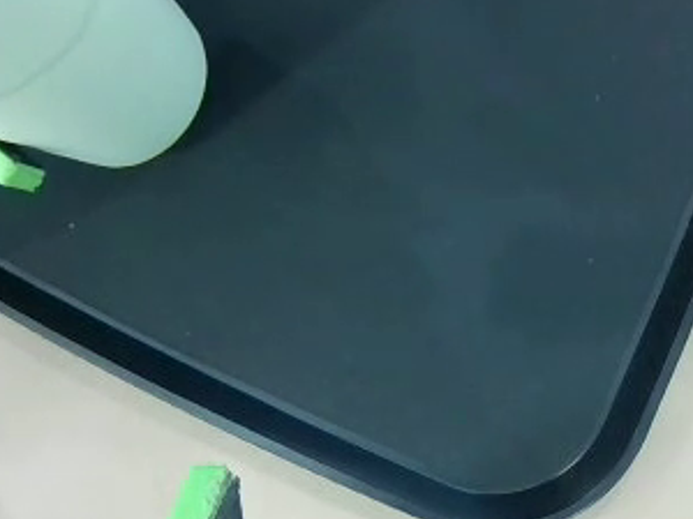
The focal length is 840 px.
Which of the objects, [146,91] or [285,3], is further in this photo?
[285,3]

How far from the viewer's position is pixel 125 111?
25.9 centimetres

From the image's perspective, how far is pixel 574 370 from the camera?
1.001 feet

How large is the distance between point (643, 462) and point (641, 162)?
11.8 centimetres

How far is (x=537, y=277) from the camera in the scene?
30.9cm

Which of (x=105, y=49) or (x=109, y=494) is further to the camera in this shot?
(x=109, y=494)

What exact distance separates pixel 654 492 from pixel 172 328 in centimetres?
20.0

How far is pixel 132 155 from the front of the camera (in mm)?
312

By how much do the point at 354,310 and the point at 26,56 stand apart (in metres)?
0.169

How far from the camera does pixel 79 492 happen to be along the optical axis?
0.328 meters

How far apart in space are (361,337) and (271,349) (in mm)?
35

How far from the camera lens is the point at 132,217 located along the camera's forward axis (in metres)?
0.329

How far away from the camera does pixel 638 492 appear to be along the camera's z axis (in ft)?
0.990

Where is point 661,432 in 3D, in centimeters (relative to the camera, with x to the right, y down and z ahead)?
(12.1, 6.8, 30.2)

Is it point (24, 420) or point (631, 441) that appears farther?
point (24, 420)

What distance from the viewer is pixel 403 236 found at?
316mm

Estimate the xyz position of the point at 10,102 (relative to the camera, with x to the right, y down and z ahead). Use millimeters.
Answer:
(-86, -39, 198)
